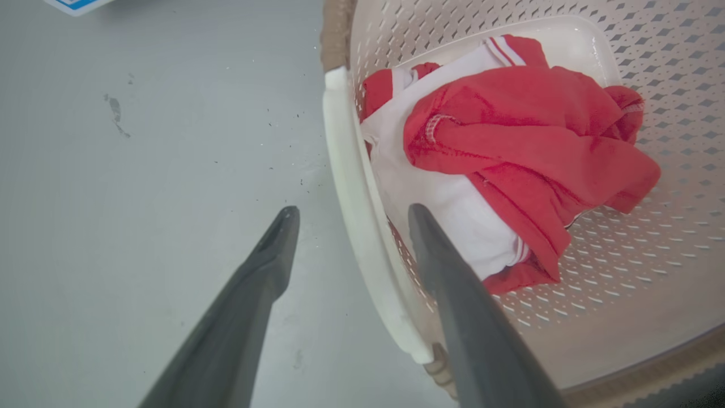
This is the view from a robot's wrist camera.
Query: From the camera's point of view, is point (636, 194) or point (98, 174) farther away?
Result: Point (98, 174)
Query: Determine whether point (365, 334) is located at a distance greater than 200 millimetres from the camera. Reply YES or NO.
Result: YES
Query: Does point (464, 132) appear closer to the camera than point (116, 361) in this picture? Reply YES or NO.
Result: YES
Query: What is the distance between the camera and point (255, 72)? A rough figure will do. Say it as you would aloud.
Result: Two hundred forty-one millimetres
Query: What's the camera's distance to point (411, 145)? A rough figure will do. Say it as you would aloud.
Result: One hundred eighty-six millimetres
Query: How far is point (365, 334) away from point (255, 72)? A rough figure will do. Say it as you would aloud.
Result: Two hundred fifty-eight millimetres
